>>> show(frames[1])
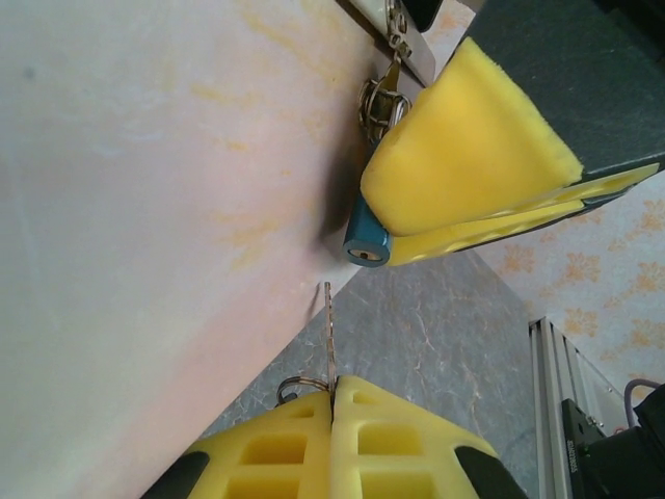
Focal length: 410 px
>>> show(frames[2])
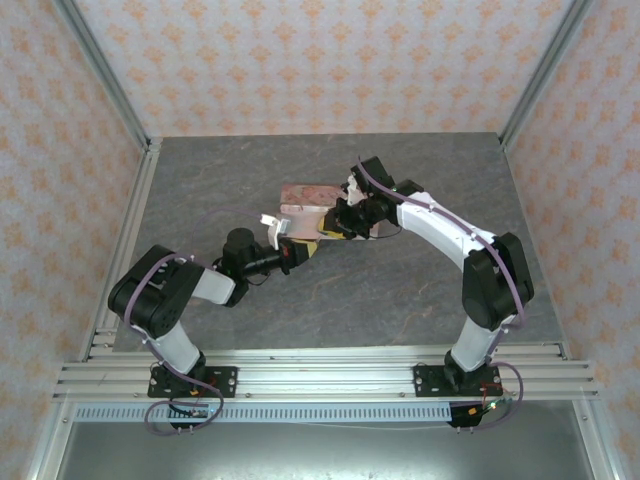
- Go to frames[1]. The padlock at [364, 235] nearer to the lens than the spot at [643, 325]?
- Yes.
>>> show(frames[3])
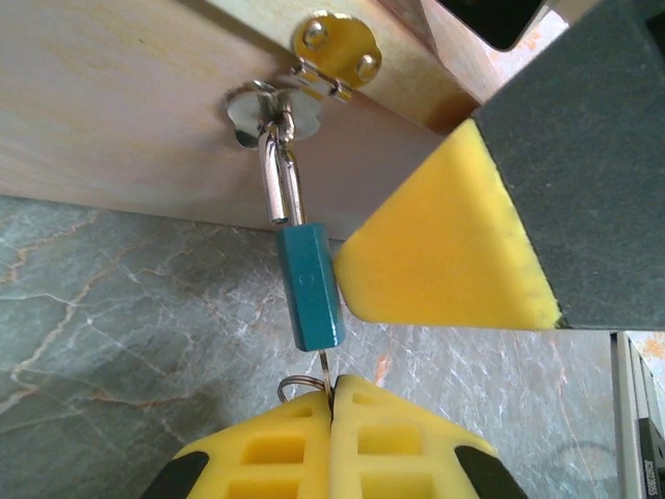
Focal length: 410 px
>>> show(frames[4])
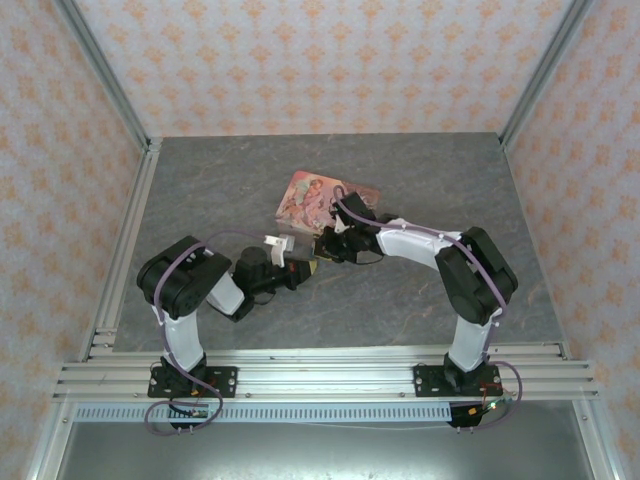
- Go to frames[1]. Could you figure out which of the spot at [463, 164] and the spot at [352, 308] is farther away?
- The spot at [352, 308].
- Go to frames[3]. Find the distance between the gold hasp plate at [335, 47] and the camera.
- 2.7 inches.
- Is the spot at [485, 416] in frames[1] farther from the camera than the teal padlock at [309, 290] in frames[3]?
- Yes.
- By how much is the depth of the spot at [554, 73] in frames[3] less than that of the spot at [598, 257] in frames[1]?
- 22.4 inches.
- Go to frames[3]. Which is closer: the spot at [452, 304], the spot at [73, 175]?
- The spot at [452, 304].
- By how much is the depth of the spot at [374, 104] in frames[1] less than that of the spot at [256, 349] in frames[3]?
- 1.2 inches.
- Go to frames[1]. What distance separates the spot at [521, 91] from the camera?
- 3.1 inches.
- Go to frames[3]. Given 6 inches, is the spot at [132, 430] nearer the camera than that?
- Yes.
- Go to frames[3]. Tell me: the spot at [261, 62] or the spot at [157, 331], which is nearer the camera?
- The spot at [261, 62].
